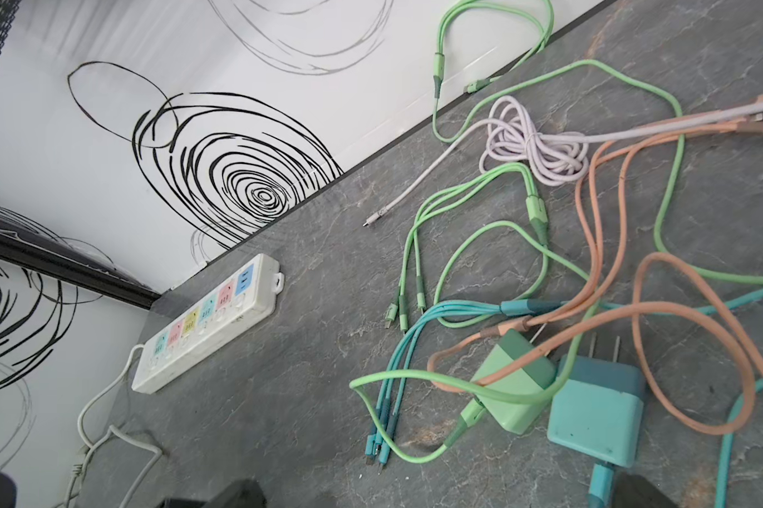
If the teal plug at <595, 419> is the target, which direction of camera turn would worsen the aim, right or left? left
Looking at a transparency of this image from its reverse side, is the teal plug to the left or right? left
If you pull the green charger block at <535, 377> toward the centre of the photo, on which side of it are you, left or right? left
